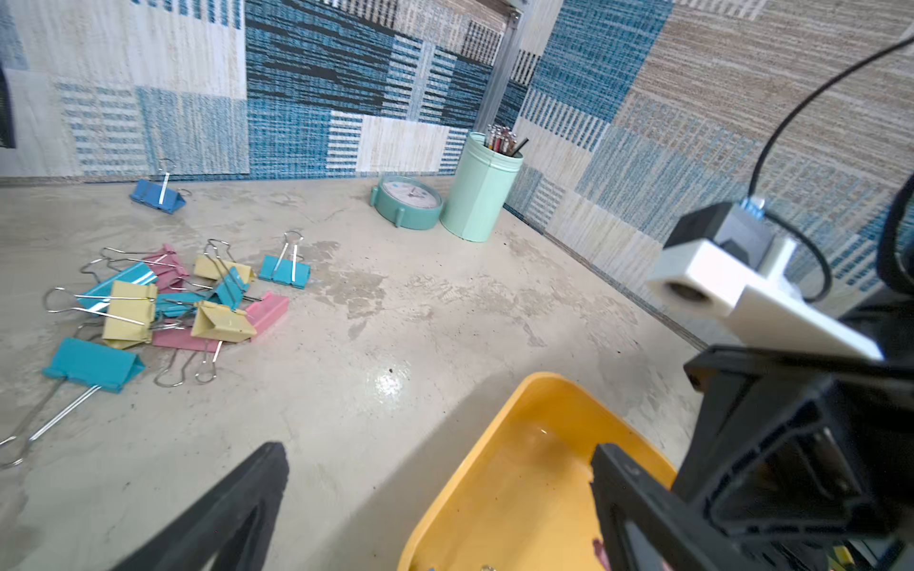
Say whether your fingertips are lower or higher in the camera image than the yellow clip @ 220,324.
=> lower
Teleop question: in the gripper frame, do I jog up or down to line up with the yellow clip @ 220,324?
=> down
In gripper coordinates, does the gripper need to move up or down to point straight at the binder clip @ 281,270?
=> down
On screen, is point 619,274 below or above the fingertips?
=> above
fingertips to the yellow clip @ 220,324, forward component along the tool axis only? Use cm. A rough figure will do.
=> 15 centimetres
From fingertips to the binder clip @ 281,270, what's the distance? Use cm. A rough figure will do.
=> 33 centimetres
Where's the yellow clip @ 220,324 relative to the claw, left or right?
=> left
